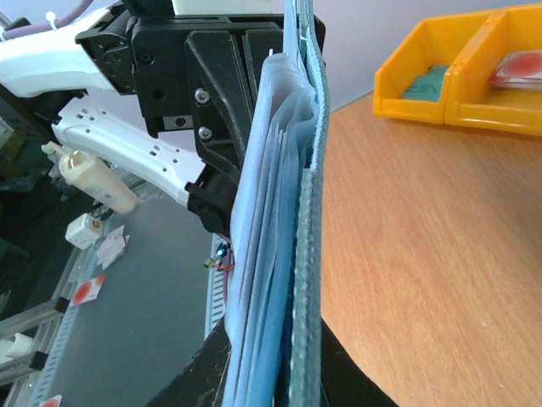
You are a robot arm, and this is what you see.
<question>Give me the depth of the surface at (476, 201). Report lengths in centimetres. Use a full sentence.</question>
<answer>The estimated depth of the surface at (476, 201) from the camera is 39.8 cm.</answer>
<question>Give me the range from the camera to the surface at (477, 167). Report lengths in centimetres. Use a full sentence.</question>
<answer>The range from the camera to the surface at (477, 167) is 42.5 cm.</answer>
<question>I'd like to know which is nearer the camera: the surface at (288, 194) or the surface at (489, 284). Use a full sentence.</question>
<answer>Checking the surface at (288, 194) against the surface at (489, 284), the one with less depth is the surface at (288, 194).</answer>
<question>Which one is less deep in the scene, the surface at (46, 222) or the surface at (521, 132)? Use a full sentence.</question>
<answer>In the depth comparison of the surface at (46, 222) and the surface at (521, 132), the closer one is the surface at (521, 132).</answer>
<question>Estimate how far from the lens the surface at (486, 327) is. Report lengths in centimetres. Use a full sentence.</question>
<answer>The distance from the camera to the surface at (486, 327) is 31.7 cm.</answer>
